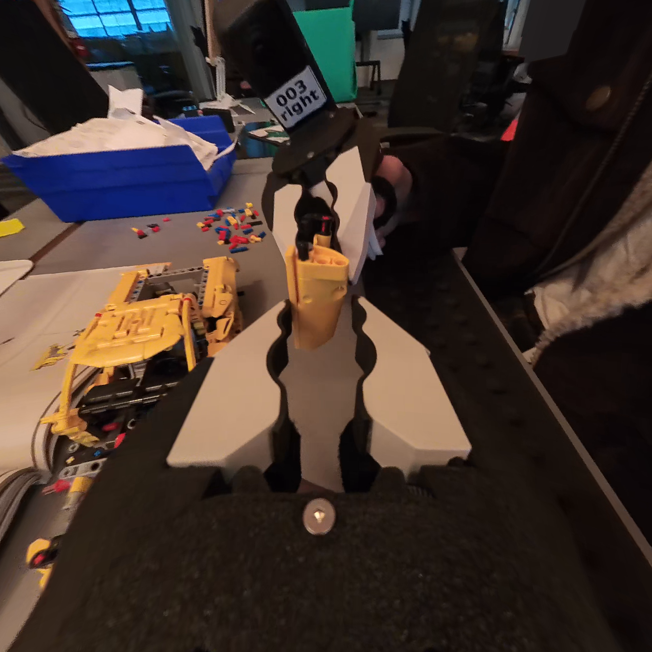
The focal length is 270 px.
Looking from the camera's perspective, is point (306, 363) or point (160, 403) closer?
point (160, 403)

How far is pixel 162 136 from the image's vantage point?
1.511 ft

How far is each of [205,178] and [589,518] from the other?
0.546 meters

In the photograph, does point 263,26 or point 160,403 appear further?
point 263,26

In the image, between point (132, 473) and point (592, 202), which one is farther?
point (592, 202)

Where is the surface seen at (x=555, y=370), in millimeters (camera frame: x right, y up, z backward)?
(184, -36, -220)

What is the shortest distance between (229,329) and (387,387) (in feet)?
0.601

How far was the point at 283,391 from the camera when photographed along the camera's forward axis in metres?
0.080

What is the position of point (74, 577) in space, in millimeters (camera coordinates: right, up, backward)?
(-42, -42, -45)

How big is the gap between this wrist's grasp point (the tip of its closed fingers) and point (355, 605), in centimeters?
12.6

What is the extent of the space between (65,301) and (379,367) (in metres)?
0.402

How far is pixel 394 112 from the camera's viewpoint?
117.0 centimetres

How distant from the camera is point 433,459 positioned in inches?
2.50

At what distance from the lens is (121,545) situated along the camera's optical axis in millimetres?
49

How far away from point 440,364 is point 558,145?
255mm

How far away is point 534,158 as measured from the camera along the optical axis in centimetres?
23.6

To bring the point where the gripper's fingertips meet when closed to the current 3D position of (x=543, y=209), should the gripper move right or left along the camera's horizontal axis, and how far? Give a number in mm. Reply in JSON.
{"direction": "right", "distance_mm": 195}

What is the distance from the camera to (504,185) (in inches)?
10.34

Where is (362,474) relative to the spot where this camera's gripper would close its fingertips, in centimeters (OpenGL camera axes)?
(2.4, -11.2, -2.6)

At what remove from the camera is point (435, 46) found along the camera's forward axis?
973 millimetres

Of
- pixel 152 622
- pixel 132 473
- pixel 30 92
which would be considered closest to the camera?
pixel 152 622

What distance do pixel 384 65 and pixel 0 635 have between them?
6598 millimetres

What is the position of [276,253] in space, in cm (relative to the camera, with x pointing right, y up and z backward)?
(-6.7, 9.8, -37.0)

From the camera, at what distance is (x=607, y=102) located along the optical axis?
0.609ft

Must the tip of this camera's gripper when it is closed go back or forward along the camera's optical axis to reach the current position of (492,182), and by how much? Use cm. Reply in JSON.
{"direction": "forward", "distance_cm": 14.3}

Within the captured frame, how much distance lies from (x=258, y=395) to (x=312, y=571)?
4.4 cm

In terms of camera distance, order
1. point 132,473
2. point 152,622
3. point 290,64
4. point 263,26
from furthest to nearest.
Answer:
point 290,64, point 263,26, point 132,473, point 152,622
